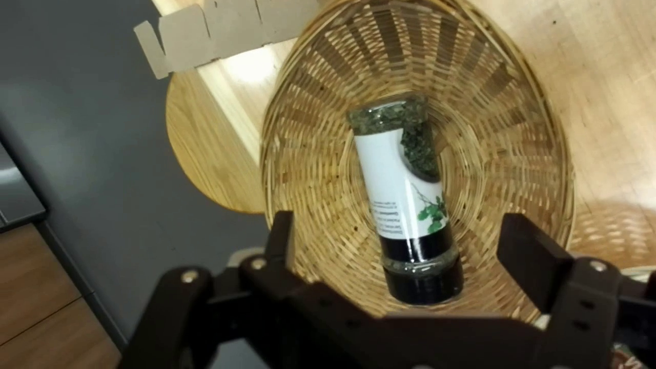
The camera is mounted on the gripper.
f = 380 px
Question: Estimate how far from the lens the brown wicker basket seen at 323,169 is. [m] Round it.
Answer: 0.27m

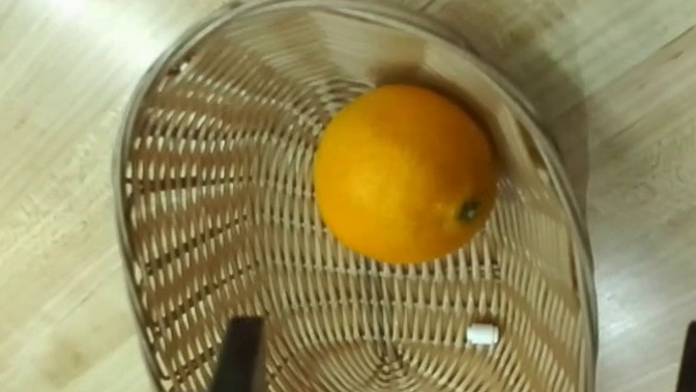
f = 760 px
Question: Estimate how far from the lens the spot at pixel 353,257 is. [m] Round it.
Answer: 0.30m

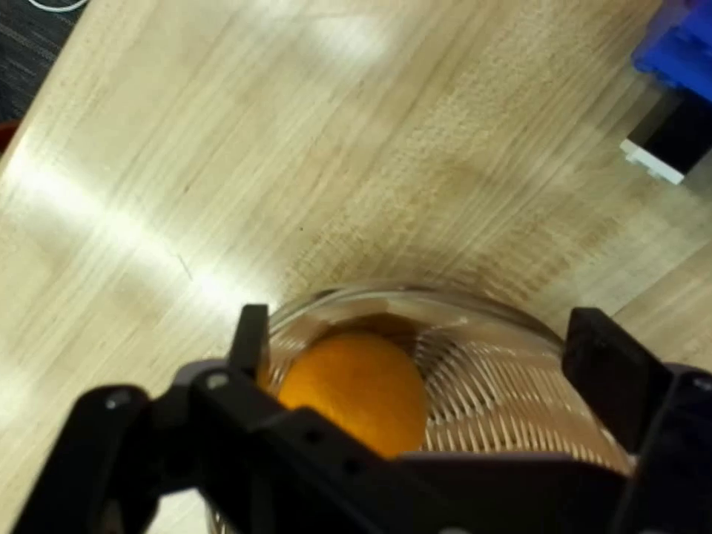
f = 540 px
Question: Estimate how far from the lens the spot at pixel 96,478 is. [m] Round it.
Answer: 0.08m

